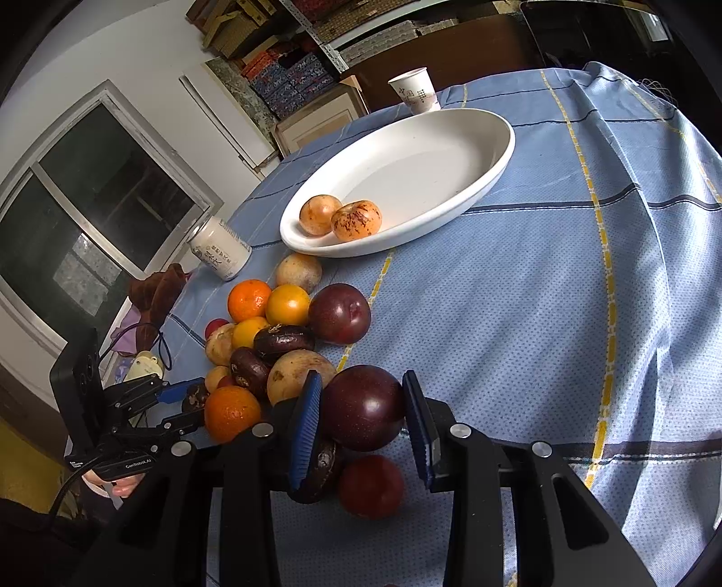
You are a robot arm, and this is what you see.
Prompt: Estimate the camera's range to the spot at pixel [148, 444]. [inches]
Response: Around 6.3 inches.

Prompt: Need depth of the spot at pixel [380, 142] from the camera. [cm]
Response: 32.8 centimetres.

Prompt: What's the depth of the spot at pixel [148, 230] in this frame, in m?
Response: 1.093 metres or so.

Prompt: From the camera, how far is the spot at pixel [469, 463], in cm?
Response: Roughly 6.0 centimetres from the viewpoint.

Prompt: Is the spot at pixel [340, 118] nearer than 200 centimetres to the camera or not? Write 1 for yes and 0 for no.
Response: 1

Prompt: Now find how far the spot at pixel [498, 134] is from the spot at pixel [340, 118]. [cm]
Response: Straight line: 128.8 centimetres.

